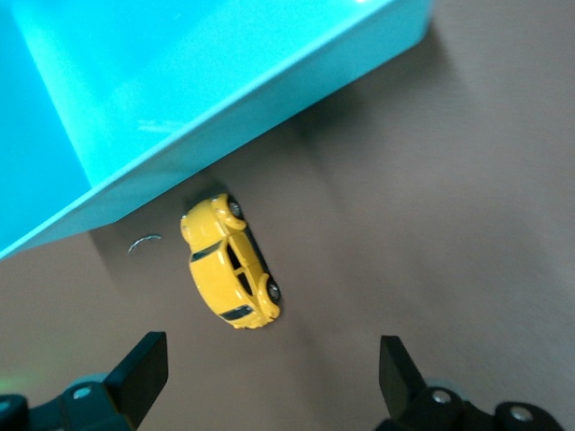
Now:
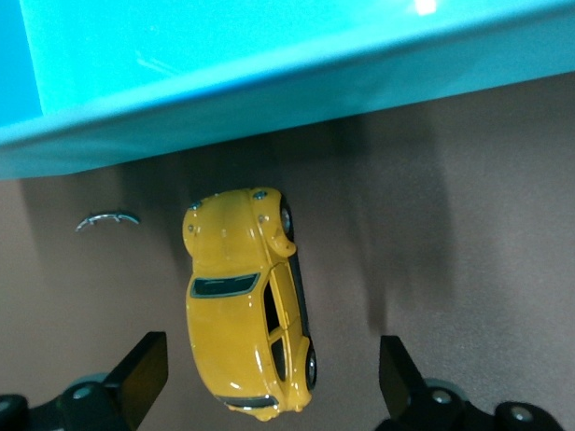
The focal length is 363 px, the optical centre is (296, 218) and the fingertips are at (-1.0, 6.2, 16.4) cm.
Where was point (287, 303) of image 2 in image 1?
[244, 253]
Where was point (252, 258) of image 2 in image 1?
[217, 233]
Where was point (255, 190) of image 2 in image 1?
[213, 197]
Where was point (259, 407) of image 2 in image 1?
[245, 315]
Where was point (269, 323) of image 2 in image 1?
[234, 265]
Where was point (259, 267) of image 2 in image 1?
[221, 237]
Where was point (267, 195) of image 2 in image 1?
[219, 197]
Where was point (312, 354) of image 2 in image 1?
[272, 282]
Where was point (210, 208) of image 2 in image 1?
[191, 214]
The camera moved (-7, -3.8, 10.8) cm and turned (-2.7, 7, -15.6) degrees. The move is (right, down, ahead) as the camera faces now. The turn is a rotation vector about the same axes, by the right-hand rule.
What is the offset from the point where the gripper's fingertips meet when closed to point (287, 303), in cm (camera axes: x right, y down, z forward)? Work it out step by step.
Same point in image 1: (244, 253)
Lens distortion: small
With the camera's turn undone = (244, 253) rotated by (2.7, -7, 15.6) degrees = (193, 215)
Disparity in x = 193 − 287 = -94 px
Pixels from centre = 193 − 296 = -103 px
Depth = (focal length × move right − pixels from centre × move ahead) / disparity = (363 × (-7) − (-103) × 10.8) / (-94) = (-2541 − (-1112.4)) / (-94) = -1428.6 / (-94) = 15.2 cm
Right of the camera = (x − centre x) × depth / focal length = (287 − 296) × 15.2 / 363 = -0.4 cm
Down from the camera = (y − centre y) × depth / focal length = (303 − 218) × 15.2 / 363 = 3.6 cm
Offset = (right, down, depth) − fingertips = (-0.4, 3.6, 15.2) − (-1.0, 6.2, 16.4) = (0.6, -2.6, -1.2) cm
If I closed now, would that point be between the fingertips? no
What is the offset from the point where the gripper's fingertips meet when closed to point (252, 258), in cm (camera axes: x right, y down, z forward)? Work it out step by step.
Same point in image 1: (217, 233)
Lens distortion: small
With the camera's turn undone = (217, 233) rotated by (2.7, -7, 15.6) degrees = (171, 188)
Disparity in x = 171 − 252 = -81 px
Pixels from centre = 171 − 296 = -125 px
Depth = (focal length × move right − pixels from centre × move ahead) / disparity = (363 × (-7) − (-125) × 10.8) / (-81) = (-2541 − (-1350)) / (-81) = -1191 / (-81) = 14.7 cm
Right of the camera = (x − centre x) × depth / focal length = (252 − 296) × 14.7 / 363 = -1.8 cm
Down from the camera = (y − centre y) × depth / focal length = (258 − 218) × 14.7 / 363 = 1.6 cm
Offset = (right, down, depth) − fingertips = (-1.8, 1.6, 14.7) − (-1.0, 6.2, 16.4) = (-0.8, -4.6, -1.7) cm
If I closed now, would that point be between the fingertips? no
